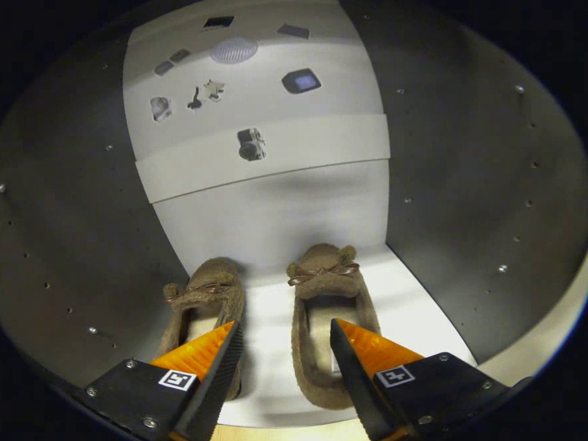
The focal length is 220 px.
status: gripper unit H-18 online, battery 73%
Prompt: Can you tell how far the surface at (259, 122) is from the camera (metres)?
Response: About 0.235 m

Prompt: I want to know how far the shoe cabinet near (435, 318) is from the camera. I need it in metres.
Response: About 0.187 m

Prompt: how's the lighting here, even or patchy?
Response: Patchy, with dark sides and corners

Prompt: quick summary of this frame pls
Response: A fisheye wrist-camera view of a gripper with two orange-tipped fingers over a pair of brown slippers, with dark panels on both sides and a white surface behind.

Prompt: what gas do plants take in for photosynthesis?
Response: Plants take in carbon dioxide.

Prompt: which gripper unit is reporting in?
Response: It's gripper unit H-18.

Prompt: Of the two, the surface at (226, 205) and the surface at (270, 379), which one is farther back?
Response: The surface at (226, 205)

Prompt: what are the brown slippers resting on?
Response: They're resting on a white surface.

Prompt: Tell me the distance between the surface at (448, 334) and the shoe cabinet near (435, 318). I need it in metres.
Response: About 0.031 m

